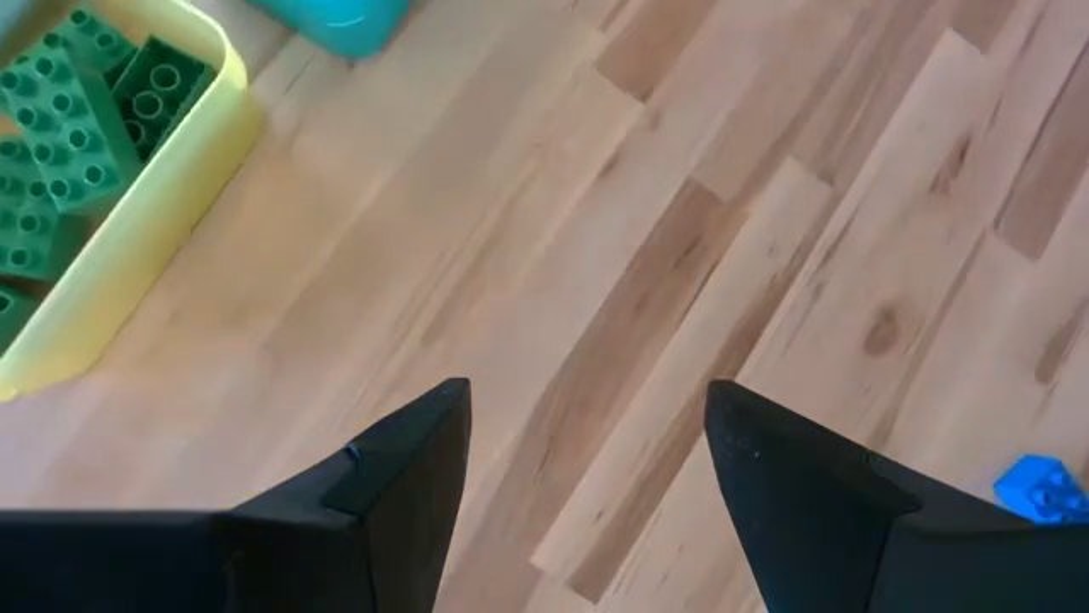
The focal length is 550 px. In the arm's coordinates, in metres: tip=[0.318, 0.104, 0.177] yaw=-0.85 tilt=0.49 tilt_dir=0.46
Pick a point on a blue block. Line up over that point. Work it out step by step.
Blue block: at (1042, 491)
Going straight down, the gripper lands at: (520, 392)
Error right in the picture ≈ 0.301 m
Error up in the picture ≈ -0.059 m
Picture right, in the arm's axes = (cos(yaw), sin(yaw)) = (cos(-0.85), sin(-0.85)) = (0.660, -0.751)
Picture up, in the arm's axes = (-sin(yaw), cos(yaw)) = (0.751, 0.660)
Move = error right × picture right + error up × picture up = 0.301 × (0.660, -0.751) + (-0.059) × (0.751, 0.660) = (0.154, -0.265) m
Target = tip + move = (0.318, 0.104) + (0.154, -0.265) = (0.472, -0.161) m
Distance to move = √(0.154² + (-0.265)²) = 0.306 m
Lined up before moving (within 0.02 m)? 0.306 ≥ 0.02, so no
